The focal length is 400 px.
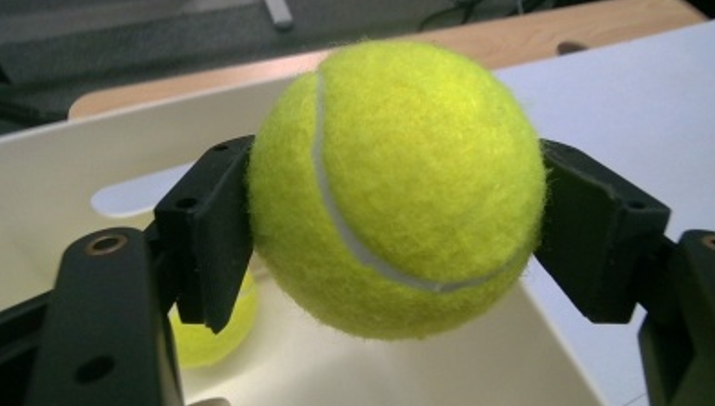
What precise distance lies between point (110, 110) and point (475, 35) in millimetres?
405

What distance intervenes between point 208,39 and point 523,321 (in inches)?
59.98

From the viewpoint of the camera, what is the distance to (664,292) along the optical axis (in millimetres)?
70

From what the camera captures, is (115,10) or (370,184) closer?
(370,184)

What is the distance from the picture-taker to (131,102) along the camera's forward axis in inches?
14.36

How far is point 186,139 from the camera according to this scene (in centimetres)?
17.4

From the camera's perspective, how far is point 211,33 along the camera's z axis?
1411 millimetres

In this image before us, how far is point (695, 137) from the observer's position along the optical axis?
1.280 feet

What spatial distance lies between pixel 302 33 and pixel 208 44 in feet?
1.115

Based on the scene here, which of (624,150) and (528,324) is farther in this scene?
(624,150)

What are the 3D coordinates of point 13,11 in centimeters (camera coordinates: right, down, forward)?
(-115.6, -64.4, 133.4)

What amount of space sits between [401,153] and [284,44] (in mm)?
1490

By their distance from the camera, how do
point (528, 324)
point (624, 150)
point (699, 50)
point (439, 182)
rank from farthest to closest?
point (699, 50)
point (624, 150)
point (528, 324)
point (439, 182)

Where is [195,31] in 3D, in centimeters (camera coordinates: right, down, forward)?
(-57.9, -61.3, 140.9)

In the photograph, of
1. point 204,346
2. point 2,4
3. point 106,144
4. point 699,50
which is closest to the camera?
point 106,144

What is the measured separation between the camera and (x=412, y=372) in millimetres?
232

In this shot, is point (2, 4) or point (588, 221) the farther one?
point (2, 4)

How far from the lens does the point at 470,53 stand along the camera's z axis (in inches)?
17.96

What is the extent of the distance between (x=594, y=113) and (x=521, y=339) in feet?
1.133

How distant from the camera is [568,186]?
85 mm

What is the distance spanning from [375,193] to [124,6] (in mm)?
1764

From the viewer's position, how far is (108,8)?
4.668ft

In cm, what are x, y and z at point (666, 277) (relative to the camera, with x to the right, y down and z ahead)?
(5.6, 1.3, 6.9)
